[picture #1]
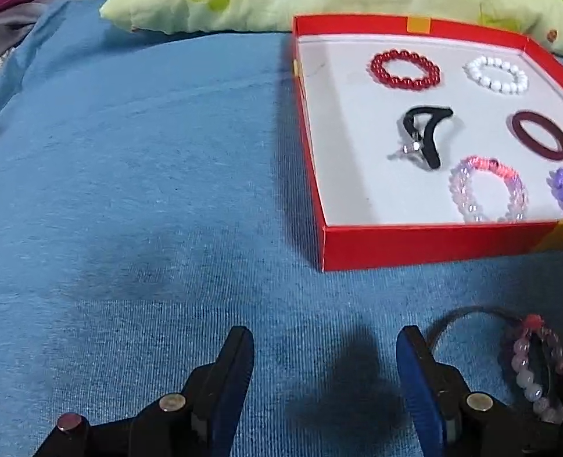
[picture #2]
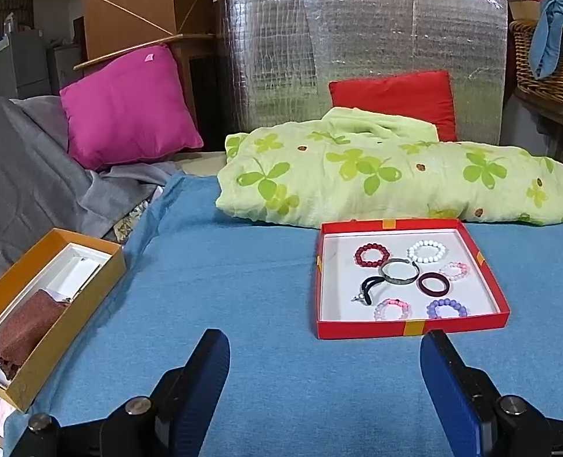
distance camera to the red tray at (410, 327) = 0.421 metres
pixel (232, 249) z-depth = 0.682 metres
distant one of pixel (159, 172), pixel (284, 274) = Pixel (159, 172)
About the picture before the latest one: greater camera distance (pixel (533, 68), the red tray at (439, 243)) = Pixel (533, 68)
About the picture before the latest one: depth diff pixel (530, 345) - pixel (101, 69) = -0.217 metres
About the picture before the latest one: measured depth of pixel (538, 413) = 0.107 metres
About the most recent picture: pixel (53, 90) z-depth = 3.661 metres
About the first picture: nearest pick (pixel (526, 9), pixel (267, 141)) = Pixel (267, 141)
